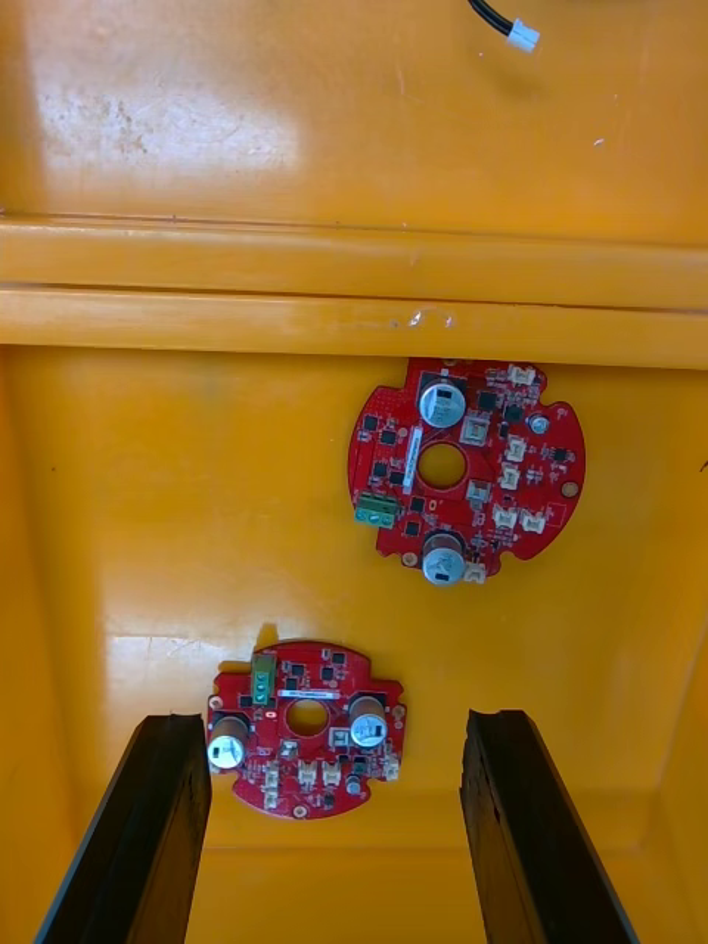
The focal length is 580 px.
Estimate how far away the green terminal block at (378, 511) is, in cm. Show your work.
Physical size ≈ 1.6 cm
Edges: (355, 508), (395, 514)
Apparent size = √((395 − 355)² + (514 − 508)²) = 40 px
Distance = focal length × physical size ÷ apparent size = 580 × 1.6 ÷ 40 = 23.2 cm
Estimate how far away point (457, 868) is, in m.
0.300
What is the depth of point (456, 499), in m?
0.231
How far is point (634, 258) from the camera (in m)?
0.150
